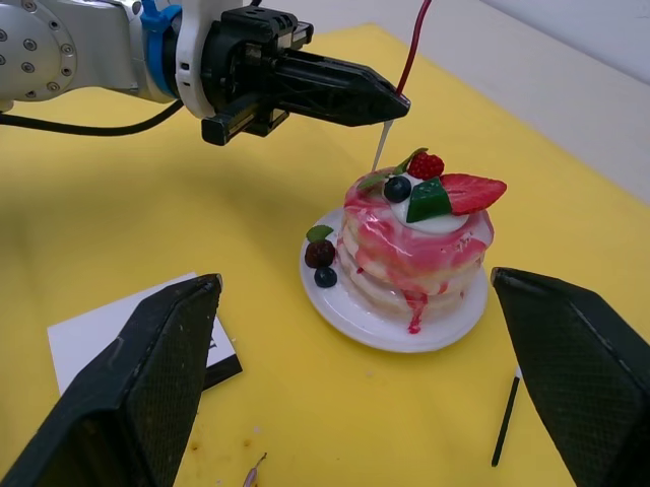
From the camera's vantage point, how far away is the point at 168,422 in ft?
0.225

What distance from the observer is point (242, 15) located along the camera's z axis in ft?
0.666

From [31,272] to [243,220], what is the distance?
0.134 metres

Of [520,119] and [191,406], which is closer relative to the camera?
[191,406]

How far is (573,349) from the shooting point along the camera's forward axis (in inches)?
2.81

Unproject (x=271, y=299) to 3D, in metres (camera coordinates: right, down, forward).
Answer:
(-0.034, 0.037, 0.250)

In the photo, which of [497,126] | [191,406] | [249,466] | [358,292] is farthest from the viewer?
[497,126]

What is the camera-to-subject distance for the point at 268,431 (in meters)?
0.198

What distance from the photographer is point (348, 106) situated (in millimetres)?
208

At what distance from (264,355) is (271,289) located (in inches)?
1.78

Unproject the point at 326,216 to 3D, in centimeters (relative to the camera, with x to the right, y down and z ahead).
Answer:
(0.0, -1.7, 28.4)

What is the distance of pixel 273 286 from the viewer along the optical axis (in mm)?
256

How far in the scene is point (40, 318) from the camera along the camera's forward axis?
0.731ft

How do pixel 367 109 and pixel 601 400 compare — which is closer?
pixel 601 400

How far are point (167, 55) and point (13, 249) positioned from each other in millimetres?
158

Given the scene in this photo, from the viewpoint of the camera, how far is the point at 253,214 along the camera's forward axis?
29.3 centimetres

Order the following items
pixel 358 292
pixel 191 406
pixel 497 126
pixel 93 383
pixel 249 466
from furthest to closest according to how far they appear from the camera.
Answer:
pixel 497 126, pixel 358 292, pixel 249 466, pixel 191 406, pixel 93 383

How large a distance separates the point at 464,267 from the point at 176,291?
0.160 metres

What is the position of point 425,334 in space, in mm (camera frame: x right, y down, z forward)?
(57, 55, 231)

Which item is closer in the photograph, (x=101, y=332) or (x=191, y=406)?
(x=191, y=406)

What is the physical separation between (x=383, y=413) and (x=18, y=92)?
0.890ft

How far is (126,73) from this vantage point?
234 millimetres

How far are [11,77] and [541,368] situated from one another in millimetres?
280
